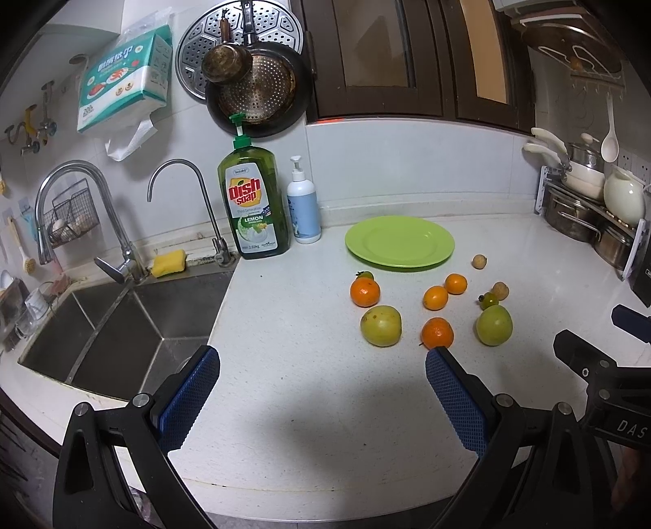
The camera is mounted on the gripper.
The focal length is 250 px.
Turned upside down by a half turn, would the image show the yellow sponge in its left half?
No
In image terms, which way, right or left, should the gripper shift to go from the yellow sponge over to the orange located at (437, 333)?
Right
Adding atmospheric haze in post, where far objects fade toward gray, which of the yellow sponge or the yellow-green fruit located at (381, 326) would fade more toward gray?
The yellow sponge
To make the yellow-green fruit located at (381, 326) as far from the camera as the green dish soap bottle located at (247, 173), which way would the yellow-green fruit located at (381, 326) need to move, away from the camera or toward the camera?
Away from the camera
